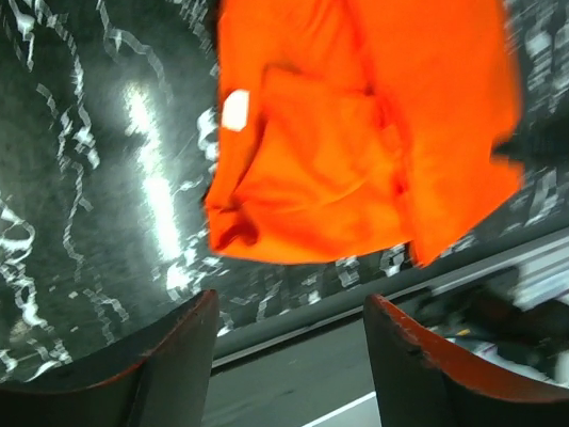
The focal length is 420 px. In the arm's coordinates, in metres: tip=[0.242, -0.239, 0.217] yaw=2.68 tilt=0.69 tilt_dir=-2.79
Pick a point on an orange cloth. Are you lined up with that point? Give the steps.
Orange cloth: pixel (384, 89)
Spot straight below the gripper: (160, 181)
Gap right in the image ≈ 0.193 m
Gap up in the image ≈ 0.067 m
Image right, in the arm's axes = (cos(yaw), sin(yaw)) = (cos(2.68), sin(2.68)) = (-0.895, 0.445)
Image up, in the arm's axes = (-sin(yaw), cos(yaw)) = (-0.445, -0.895)
Move = gap right × image right + gap up × image up = 0.193 × (-0.895, 0.445) + 0.067 × (-0.445, -0.895) = (-0.203, 0.026) m
Goal = tip + move = (0.242, -0.239) + (-0.203, 0.026) = (0.039, -0.213) m
Length of the move = √((-0.203)² + 0.026²) = 0.205 m
Lined up (within 0.02 m)? 0.205 ≥ 0.02, so no
